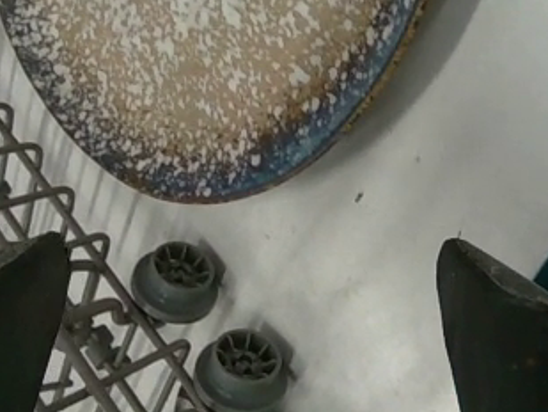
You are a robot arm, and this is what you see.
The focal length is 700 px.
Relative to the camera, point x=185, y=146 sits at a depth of 10.8in.
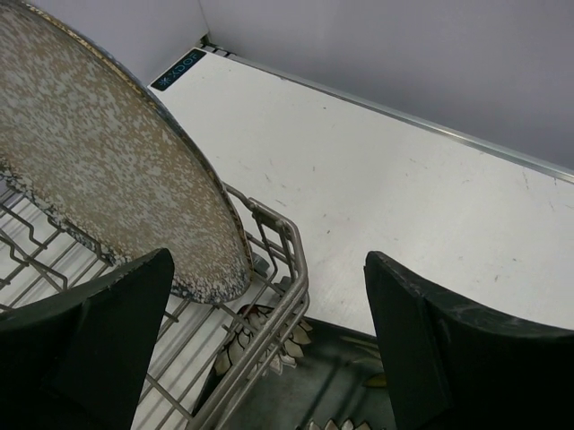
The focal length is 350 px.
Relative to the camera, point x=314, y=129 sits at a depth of 18.9in.
